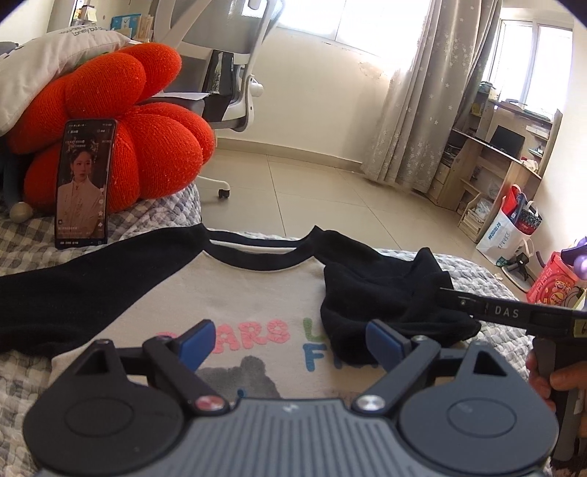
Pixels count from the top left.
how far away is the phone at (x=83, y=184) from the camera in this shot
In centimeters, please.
25.0 cm.
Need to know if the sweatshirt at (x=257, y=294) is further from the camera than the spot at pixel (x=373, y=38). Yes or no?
No.
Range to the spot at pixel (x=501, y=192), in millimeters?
1452 mm.
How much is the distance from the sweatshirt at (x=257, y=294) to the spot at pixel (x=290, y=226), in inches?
39.1 in.
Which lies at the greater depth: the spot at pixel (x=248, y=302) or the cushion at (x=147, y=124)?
The cushion at (x=147, y=124).
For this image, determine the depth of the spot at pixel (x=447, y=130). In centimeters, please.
186.2 cm.
